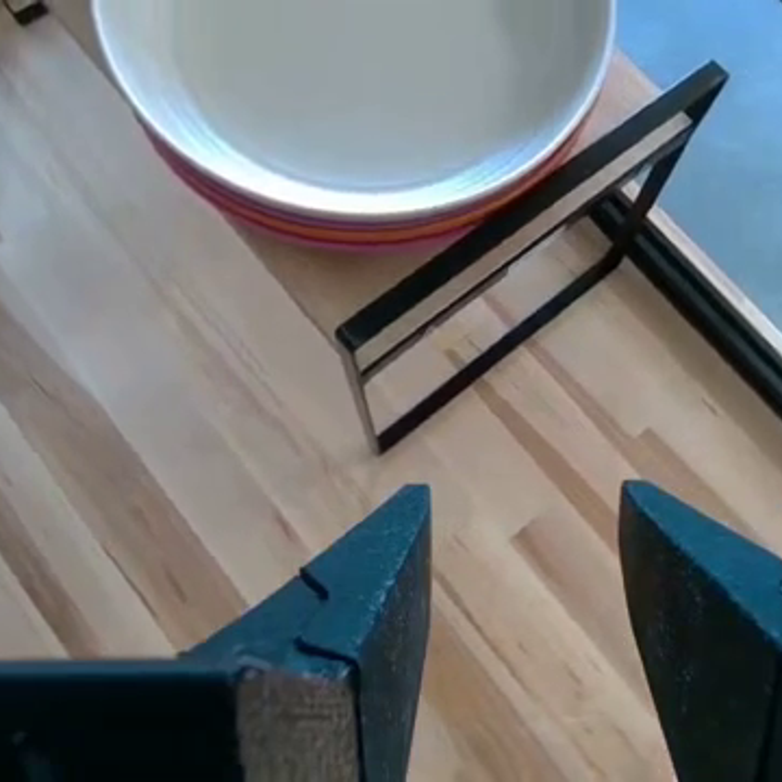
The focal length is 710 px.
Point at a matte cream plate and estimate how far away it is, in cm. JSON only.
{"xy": [366, 109], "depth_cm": 28.0}
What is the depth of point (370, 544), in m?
0.081
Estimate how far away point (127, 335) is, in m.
0.429
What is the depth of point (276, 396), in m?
0.427
